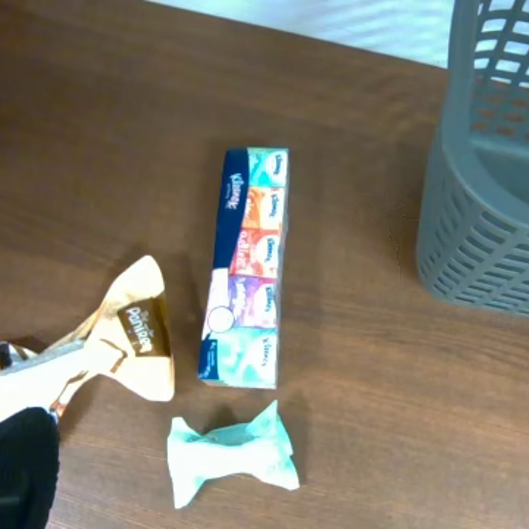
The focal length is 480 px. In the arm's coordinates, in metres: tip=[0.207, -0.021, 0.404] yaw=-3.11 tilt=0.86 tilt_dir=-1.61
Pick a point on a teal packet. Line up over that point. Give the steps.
Teal packet: pixel (241, 448)
Going straight down, the gripper lands at: (290, 459)
Offset right in the image ≈ -0.045 m
Offset up in the image ≈ 0.007 m
Image right, in the arm's axes = (cos(yaw), sin(yaw)) = (cos(-3.11), sin(-3.11)) = (-1.000, -0.032)
Image up, in the arm's axes = (-sin(yaw), cos(yaw)) = (0.032, -1.000)
Move = offset right × image right + offset up × image up = -0.045 × (-1.000, -0.032) + 0.007 × (0.032, -1.000) = (0.045, -0.006) m
New position = tip + move = (0.207, -0.021) + (0.045, -0.006) = (0.252, -0.027) m
Distance to move = √(0.045² + (-0.006)²) = 0.045 m
Lined up before moving (within 0.02 m)? 0.045 ≥ 0.02, so no
